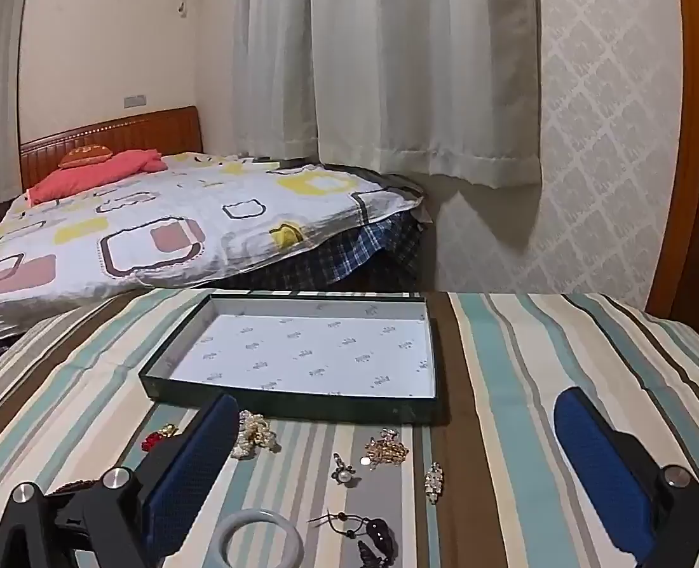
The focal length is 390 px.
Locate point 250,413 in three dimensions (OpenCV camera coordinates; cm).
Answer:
(-10.2, 13.0, 37.0)

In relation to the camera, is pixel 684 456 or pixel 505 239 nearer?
pixel 684 456

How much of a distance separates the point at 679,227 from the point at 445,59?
718 millimetres

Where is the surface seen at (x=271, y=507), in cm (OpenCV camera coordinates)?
(-6.9, 18.4, 28.1)

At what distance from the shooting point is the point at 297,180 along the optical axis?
1238 millimetres

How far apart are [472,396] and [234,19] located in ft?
6.54

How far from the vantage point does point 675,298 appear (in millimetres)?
655

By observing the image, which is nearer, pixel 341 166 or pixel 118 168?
pixel 341 166

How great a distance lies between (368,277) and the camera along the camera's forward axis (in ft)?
4.07

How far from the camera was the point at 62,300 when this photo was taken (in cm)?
63.0

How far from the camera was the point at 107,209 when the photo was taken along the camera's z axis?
1.13 metres

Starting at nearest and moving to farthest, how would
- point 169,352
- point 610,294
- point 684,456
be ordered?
point 684,456 < point 169,352 < point 610,294

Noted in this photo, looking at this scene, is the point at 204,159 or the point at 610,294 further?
the point at 204,159

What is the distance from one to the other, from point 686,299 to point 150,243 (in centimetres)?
126.4

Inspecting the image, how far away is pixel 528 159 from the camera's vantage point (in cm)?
83.9

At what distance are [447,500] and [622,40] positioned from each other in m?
0.93

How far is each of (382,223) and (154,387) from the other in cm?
80.3

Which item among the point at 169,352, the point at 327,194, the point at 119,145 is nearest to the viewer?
the point at 169,352

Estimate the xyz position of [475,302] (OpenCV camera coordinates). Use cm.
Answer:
(20.6, 3.0, 61.9)

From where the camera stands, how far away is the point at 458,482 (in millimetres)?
292

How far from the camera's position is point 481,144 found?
33.83 inches

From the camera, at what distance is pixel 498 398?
0.38 meters

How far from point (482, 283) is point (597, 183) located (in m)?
0.47
